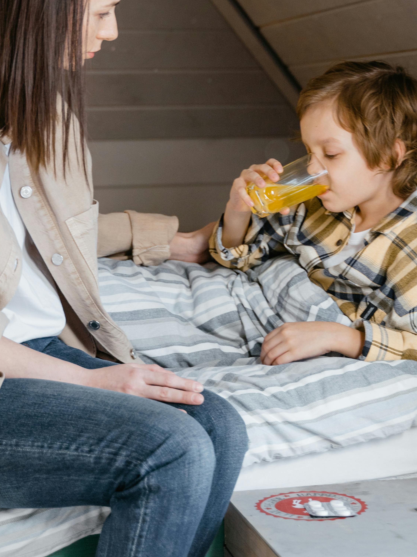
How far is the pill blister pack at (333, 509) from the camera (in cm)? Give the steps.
Edges: (305, 510), (354, 511)
Physical span ≈ 6.5 cm
Span in pixels = √((354 − 305)² + (511 − 510)²) = 49 px
Focal length ≈ 850 px
Distance = focal length × physical span ÷ span in pixels = 850 × 6.5 ÷ 49 = 112.8 cm
